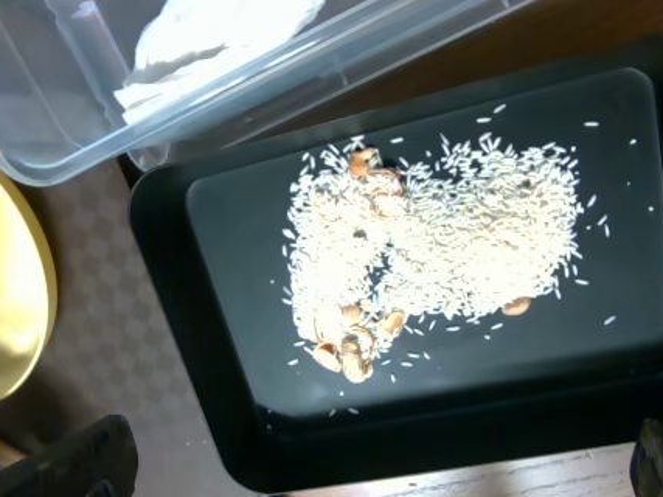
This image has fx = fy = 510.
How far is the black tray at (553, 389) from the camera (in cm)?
26.5
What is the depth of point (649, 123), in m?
0.24
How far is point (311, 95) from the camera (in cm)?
25.6
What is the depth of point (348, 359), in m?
0.29
